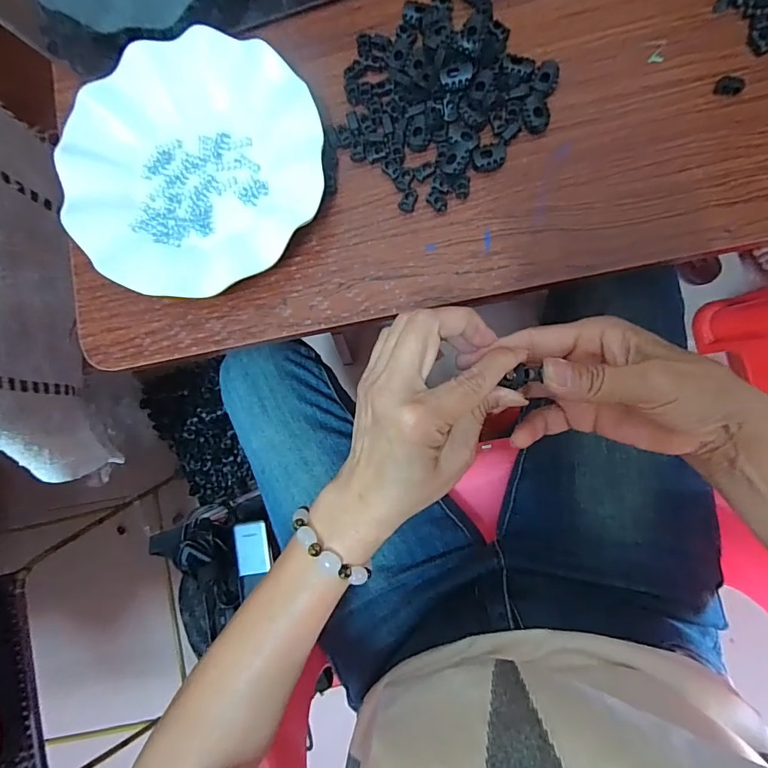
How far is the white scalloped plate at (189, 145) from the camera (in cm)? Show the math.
Edge pixels: (193, 25), (193, 298)
Physical span ~ 19.4 cm
Span in the image = 298 - 25 = 273 px
Focal length ~ 450 px
Distance = focal length * physical span / span in the image = 450 * 19.4 / 273 = 32.0 cm
